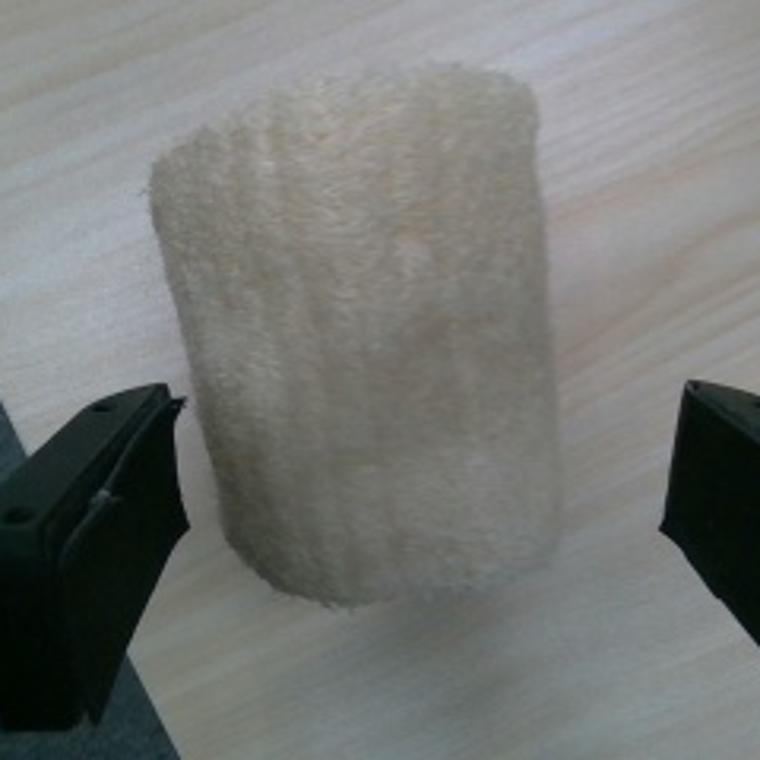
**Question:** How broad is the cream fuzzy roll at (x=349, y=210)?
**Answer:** 0.056 metres

